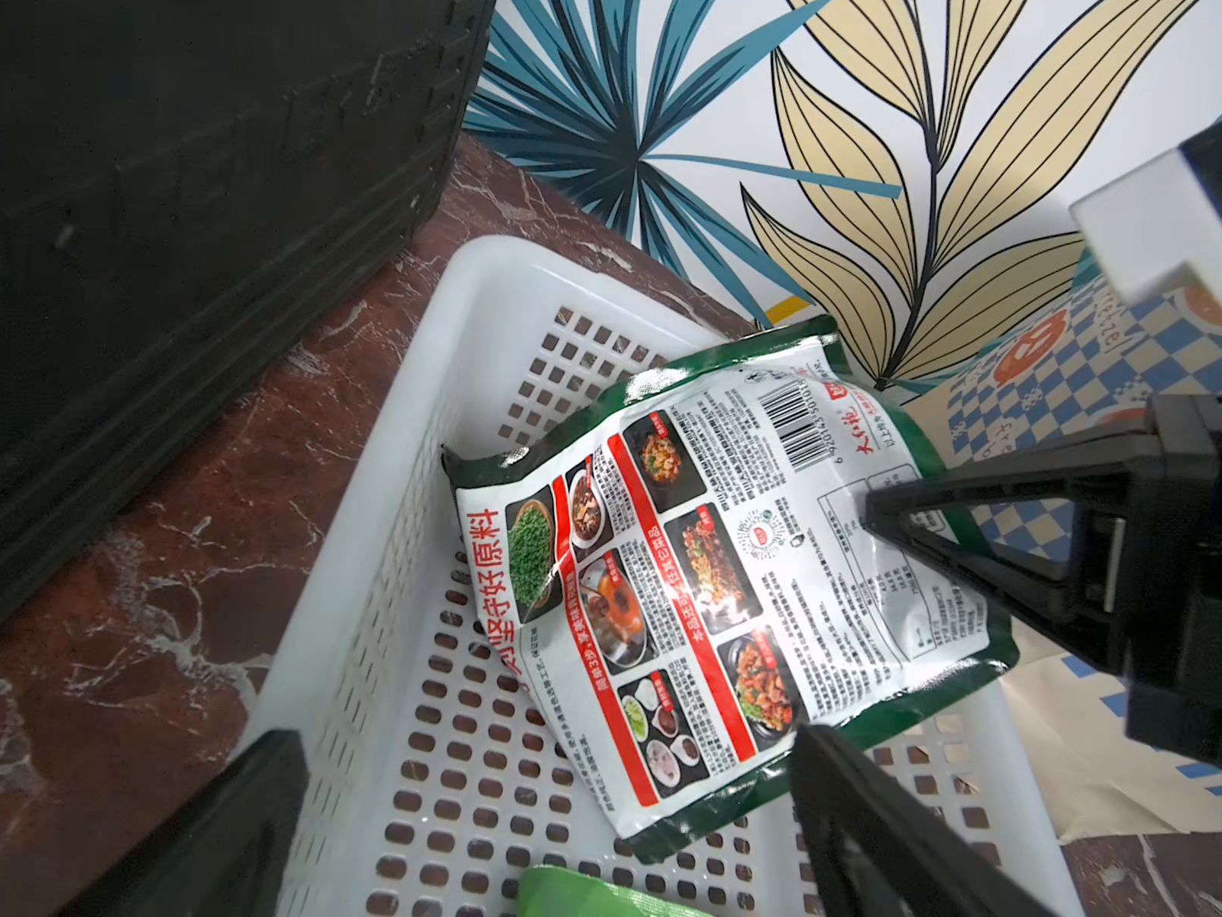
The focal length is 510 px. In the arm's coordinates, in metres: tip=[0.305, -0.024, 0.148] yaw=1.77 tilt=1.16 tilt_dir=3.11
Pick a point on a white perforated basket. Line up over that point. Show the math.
White perforated basket: at (448, 797)
Going straight down, the gripper lands at: (382, 800)
Gap right in the picture ≈ 0.025 m
Gap up in the picture ≈ 0.002 m
Picture right, in the arm's axes = (cos(yaw), sin(yaw)) = (cos(1.77), sin(1.77)) = (-0.198, 0.980)
Picture up, in the arm's axes = (-sin(yaw), cos(yaw)) = (-0.980, -0.198)
Move = gap right · picture right + gap up · picture up = 0.025 · (-0.198, 0.980) + 0.002 · (-0.980, -0.198) = (-0.007, 0.024) m
New position = tip + move = (0.305, -0.024) + (-0.007, 0.024) = (0.298, 0.000) m
Length of the move = √((-0.007)² + 0.024²) = 0.025 m
Lined up before the move (within 0.02 m)? 0.025 ≥ 0.02, so no
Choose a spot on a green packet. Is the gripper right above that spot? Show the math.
Green packet: at (697, 609)
Going straight down, the gripper lands at: (382, 800)
Gap right in the picture ≈ 0.098 m
Gap up in the picture ≈ 0.060 m
Picture right, in the arm's axes = (cos(yaw), sin(yaw)) = (cos(1.77), sin(1.77)) = (-0.198, 0.980)
Picture up, in the arm's axes = (-sin(yaw), cos(yaw)) = (-0.980, -0.198)
Move = gap right · picture right + gap up · picture up = 0.098 · (-0.198, 0.980) + 0.060 · (-0.980, -0.198) = (-0.078, 0.084) m
New position = tip + move = (0.305, -0.024) + (-0.078, 0.084) = (0.227, 0.060) m
Length of the move = √((-0.078)² + 0.084²) = 0.115 m
Lined up (within 0.02 m)? 0.115 ≥ 0.02, so no
